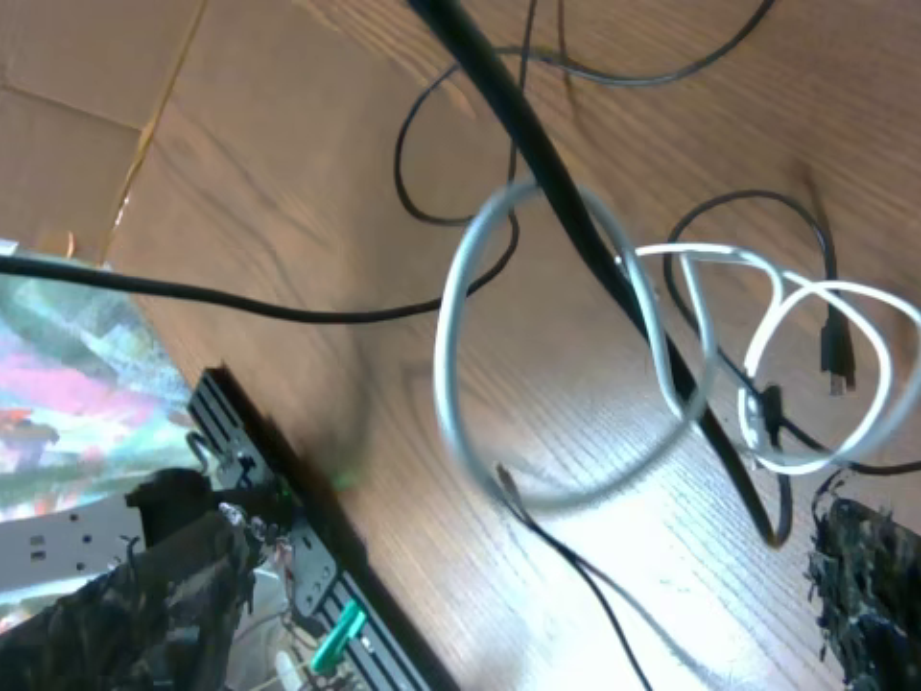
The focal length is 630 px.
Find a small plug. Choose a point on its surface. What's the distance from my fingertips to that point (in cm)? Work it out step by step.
Where the fingertips would meet: at (514, 571), depth: about 9.5 cm
Small plug: at (835, 333), depth: about 36.7 cm
Ahead = object depth - fingertip depth = 36.7 - 9.5 = 27.2 cm
Right of the fingertips: about 18.9 cm
Down from the fingertips: about -4.0 cm
Total distance = sqrt(ahead^2 + right^2 + down^2) = sqrt(27.2^2 + 18.9^2 + (-4.0)^2) = 33.4 cm
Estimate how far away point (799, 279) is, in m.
0.380
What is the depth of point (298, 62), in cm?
67.9
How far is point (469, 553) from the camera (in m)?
0.504
